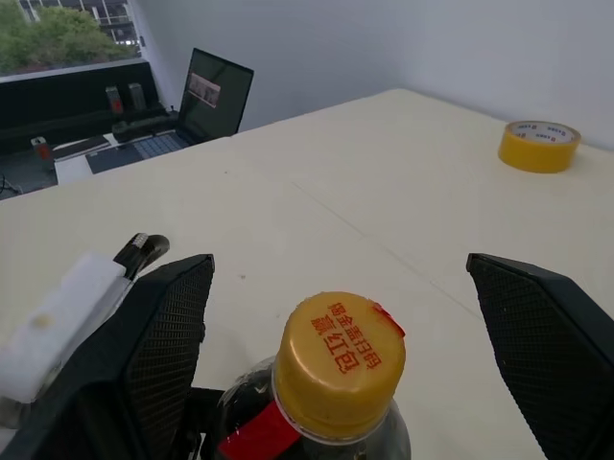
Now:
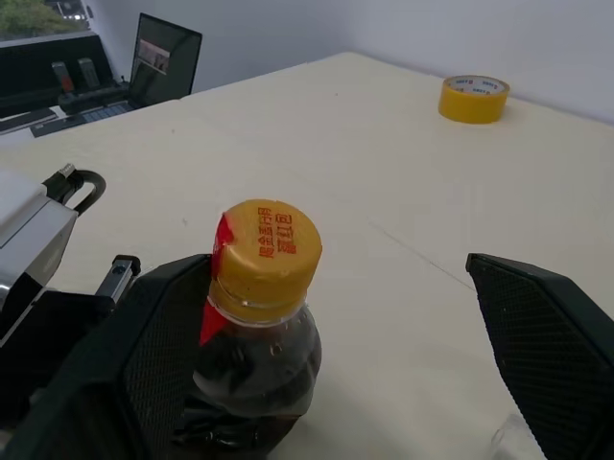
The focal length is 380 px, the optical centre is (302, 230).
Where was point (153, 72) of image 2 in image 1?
[201, 103]
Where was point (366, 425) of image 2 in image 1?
out of view
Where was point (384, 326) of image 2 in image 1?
[460, 419]
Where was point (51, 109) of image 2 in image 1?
[105, 137]
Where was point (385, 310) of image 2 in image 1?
[460, 399]
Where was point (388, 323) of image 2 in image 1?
[464, 415]
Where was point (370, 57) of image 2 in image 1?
[422, 94]
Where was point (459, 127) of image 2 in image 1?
[523, 177]
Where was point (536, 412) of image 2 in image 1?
on the gripper
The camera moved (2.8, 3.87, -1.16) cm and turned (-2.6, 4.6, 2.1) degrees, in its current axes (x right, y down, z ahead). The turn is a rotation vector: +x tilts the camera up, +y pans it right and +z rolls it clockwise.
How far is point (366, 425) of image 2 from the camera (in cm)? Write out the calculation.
Same point in image 1: out of view, so can't triangulate
Depth by eye: about 21.1 cm
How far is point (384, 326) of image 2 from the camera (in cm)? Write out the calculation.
Same point in image 1: (460, 419)
Lens distortion: small
Corrected for the turn = (460, 419) rotated by (2.6, -4.6, -2.1) degrees = (429, 388)
Disparity in y = 388 - 326 = 62 px
Pixels from centre = 388 - 230 = 158 px
Depth = (focal length * move down - pixels from centre * move ahead) / disparity = (380 * 3.87 - 158 * (-1.16)) / 62 = (1470.6 - (-183.28)) / 62 = 1653.88 / 62 = 26.7 cm
